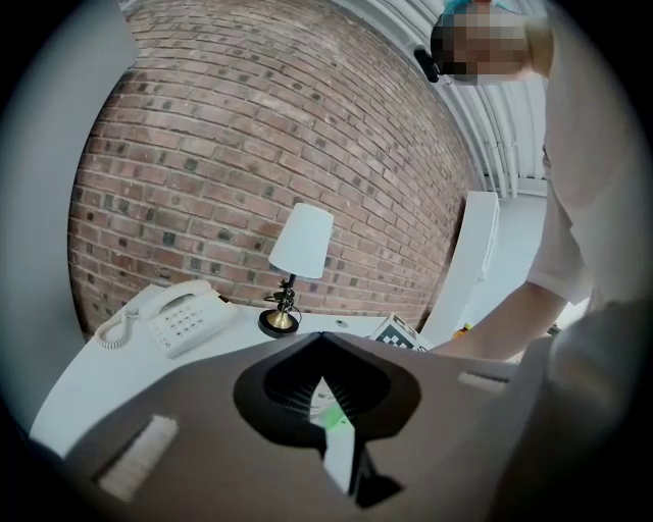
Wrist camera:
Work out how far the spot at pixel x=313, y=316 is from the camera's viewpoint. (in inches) Looks like 24.2 inches.
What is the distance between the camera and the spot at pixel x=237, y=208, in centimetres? 43.1 centimetres, roughly.
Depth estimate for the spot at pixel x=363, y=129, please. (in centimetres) Its depth is about 54.0 centimetres.
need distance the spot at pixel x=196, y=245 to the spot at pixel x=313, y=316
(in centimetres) Estimated: 50.3 centimetres.
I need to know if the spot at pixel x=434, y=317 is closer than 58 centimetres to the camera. no
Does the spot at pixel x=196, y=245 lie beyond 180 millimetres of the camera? yes
